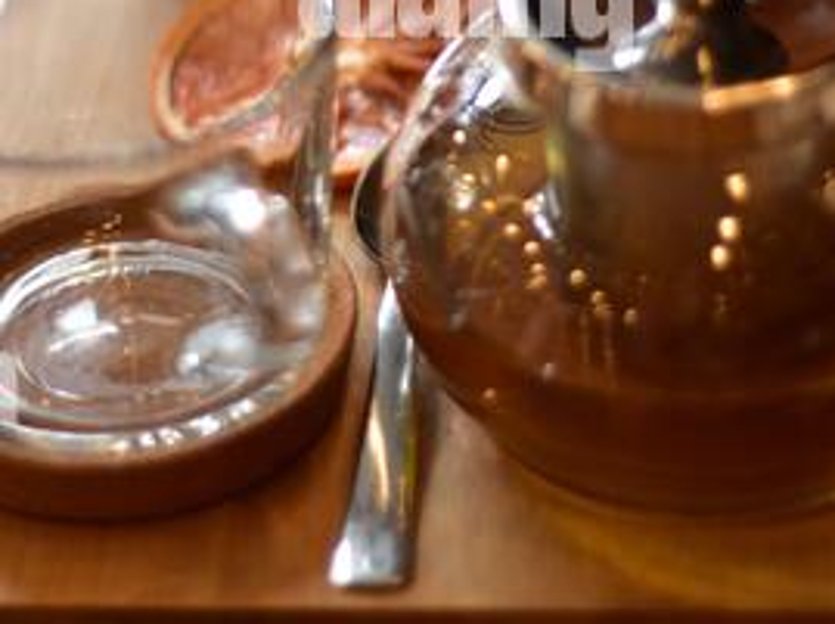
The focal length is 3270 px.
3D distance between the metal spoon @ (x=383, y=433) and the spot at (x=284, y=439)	18 millimetres
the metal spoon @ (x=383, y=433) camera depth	577 millimetres
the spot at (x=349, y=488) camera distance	569 millimetres
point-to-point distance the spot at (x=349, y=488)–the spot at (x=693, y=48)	101 millimetres
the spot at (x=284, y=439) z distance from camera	570 millimetres
